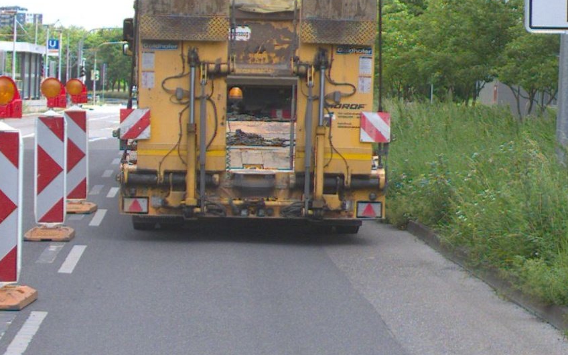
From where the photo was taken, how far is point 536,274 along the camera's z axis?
16868 mm

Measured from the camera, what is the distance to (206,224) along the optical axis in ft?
79.6

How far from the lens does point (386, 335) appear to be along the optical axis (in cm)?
1430

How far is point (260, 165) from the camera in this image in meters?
21.7

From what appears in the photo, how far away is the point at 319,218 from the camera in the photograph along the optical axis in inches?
845

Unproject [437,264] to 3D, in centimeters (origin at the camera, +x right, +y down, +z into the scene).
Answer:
(133, 75, 1979)

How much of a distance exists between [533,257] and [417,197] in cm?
741

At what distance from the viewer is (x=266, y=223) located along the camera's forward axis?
80.9 ft

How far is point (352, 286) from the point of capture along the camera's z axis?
17.7 metres

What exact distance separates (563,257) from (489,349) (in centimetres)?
259

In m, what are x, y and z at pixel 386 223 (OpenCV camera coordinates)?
(1.11, 0.50, 24.98)

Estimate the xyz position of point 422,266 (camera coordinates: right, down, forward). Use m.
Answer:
(1.17, 0.75, 19.45)

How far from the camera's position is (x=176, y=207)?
21441 millimetres

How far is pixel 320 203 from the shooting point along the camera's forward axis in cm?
2137
